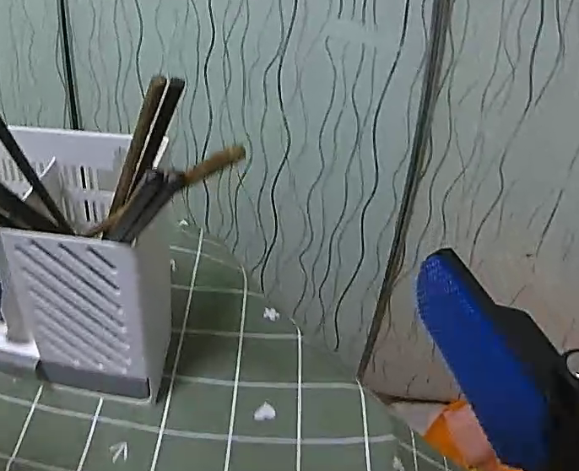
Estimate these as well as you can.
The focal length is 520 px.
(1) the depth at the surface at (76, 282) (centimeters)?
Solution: ~28.4 centimeters
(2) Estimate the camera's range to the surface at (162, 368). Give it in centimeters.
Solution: ~38.2 centimeters
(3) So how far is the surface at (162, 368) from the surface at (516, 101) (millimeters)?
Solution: ~427 millimeters
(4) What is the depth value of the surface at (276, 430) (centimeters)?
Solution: ~36.7 centimeters
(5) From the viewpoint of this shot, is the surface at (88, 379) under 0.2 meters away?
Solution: no
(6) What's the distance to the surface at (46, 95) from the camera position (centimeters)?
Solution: ~64.6 centimeters
